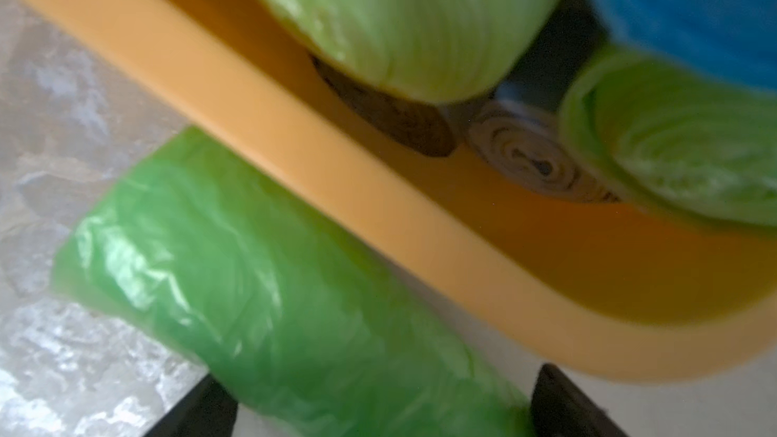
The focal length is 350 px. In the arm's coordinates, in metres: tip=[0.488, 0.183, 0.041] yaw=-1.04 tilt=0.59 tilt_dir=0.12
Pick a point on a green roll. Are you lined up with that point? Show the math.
Green roll: pixel (200, 255)
Going straight down, the gripper lands at: (384, 396)
Gap right in the image ≈ -0.041 m
Gap up in the image ≈ 0.038 m
Image right, in the arm's axes = (cos(yaw), sin(yaw)) = (cos(-1.04), sin(-1.04)) = (0.506, -0.862)
Image up, in the arm's axes = (-sin(yaw), cos(yaw)) = (0.862, 0.506)
Move = gap right × image right + gap up × image up = -0.041 × (0.506, -0.862) + 0.038 × (0.862, 0.506) = (0.012, 0.055) m
Goal = tip + move = (0.488, 0.183) + (0.012, 0.055) = (0.500, 0.238) m
Distance to move = √(0.012² + 0.055²) = 0.056 m
Lined up (within 0.02 m)? 0.056 ≥ 0.02, so no
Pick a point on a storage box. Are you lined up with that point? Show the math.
Storage box: pixel (183, 20)
Going straight down, the gripper lands at: (384, 396)
Gap right in the image ≈ -0.037 m
Gap up in the image ≈ 0.062 m
Image right, in the arm's axes = (cos(yaw), sin(yaw)) = (cos(-1.04), sin(-1.04)) = (0.506, -0.862)
Image up, in the arm's axes = (-sin(yaw), cos(yaw)) = (0.862, 0.506)
Move = gap right × image right + gap up × image up = -0.037 × (0.506, -0.862) + 0.062 × (0.862, 0.506) = (0.035, 0.063) m
Goal = tip + move = (0.488, 0.183) + (0.035, 0.063) = (0.523, 0.246) m
Distance to move = √(0.035² + 0.063²) = 0.072 m
Lined up (within 0.02 m)? 0.072 ≥ 0.02, so no
